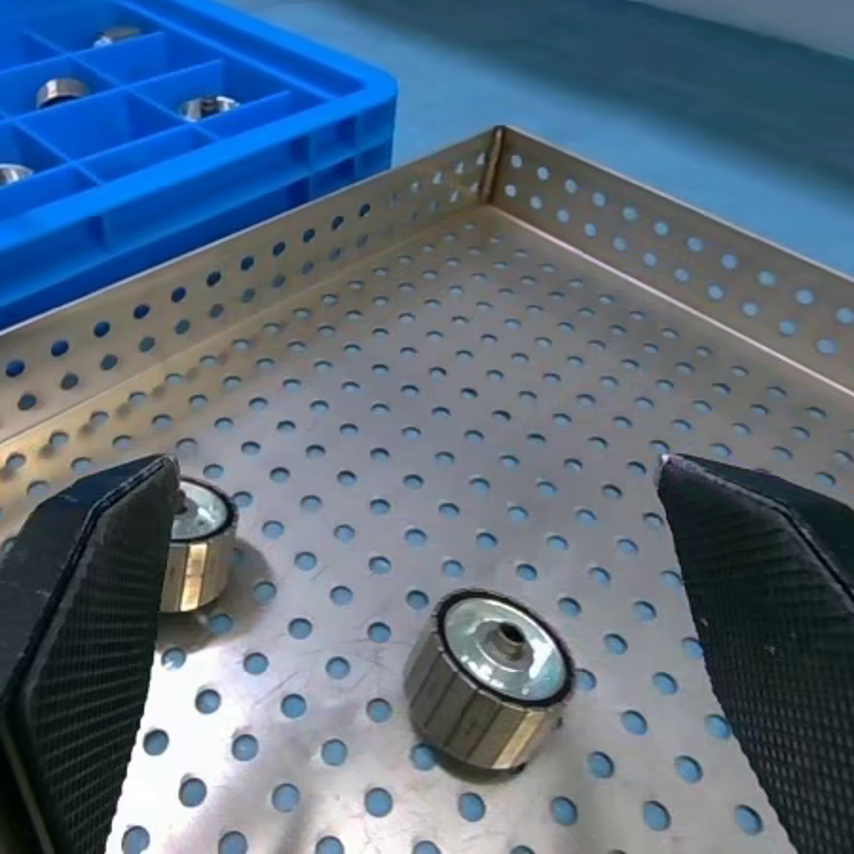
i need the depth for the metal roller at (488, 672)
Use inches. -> 6.3
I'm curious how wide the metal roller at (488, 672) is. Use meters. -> 0.034
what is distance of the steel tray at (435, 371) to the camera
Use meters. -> 0.267
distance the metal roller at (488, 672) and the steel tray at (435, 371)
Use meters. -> 0.128
